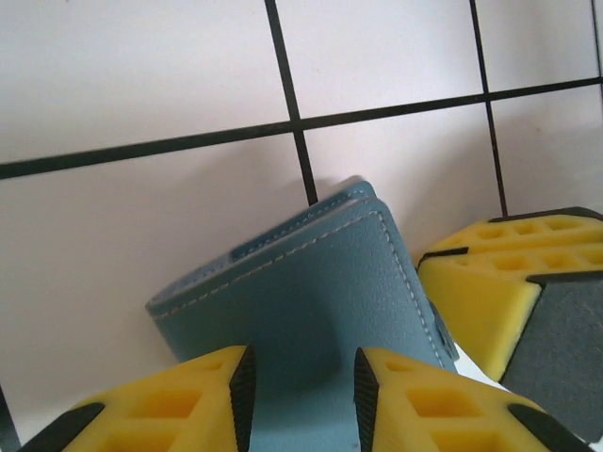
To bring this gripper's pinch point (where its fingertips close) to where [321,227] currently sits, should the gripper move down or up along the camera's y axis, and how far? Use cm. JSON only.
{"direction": "up", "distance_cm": 3.4}

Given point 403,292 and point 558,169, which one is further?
point 558,169

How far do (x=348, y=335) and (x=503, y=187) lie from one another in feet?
0.406

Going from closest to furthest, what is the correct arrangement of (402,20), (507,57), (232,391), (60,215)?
1. (232,391)
2. (60,215)
3. (402,20)
4. (507,57)

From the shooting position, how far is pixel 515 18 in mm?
178

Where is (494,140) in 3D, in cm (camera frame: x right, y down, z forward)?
(9.1, -4.1, 17.3)

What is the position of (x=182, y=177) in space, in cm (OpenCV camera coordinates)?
(-3.5, -1.5, 11.1)

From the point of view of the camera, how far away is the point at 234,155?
0.118 meters

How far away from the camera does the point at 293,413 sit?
0.335ft

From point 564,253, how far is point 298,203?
0.085m

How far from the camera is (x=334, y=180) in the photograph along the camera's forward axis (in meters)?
0.135

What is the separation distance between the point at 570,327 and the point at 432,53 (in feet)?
0.378

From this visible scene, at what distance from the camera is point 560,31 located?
194 mm

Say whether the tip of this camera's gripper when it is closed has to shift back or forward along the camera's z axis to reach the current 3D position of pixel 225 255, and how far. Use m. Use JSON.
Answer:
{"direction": "forward", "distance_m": 0.022}

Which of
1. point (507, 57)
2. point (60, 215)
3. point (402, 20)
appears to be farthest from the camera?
point (507, 57)

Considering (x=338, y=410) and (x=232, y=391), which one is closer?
(x=232, y=391)

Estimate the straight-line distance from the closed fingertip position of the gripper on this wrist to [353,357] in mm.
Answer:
15

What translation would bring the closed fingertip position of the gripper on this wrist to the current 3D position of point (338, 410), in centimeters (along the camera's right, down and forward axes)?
(0.9, 1.6, 0.9)

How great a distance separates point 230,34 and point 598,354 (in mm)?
143

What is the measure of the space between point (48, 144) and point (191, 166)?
37 mm

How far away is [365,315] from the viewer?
9.9cm

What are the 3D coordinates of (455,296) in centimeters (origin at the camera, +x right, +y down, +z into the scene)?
(5.1, 2.2, 12.2)

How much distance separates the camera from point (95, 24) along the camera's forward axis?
0.100m

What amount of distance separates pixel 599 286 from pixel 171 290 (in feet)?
0.381

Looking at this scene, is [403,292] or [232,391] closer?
[232,391]

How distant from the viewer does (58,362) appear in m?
0.098

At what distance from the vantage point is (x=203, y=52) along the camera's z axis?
4.45 inches
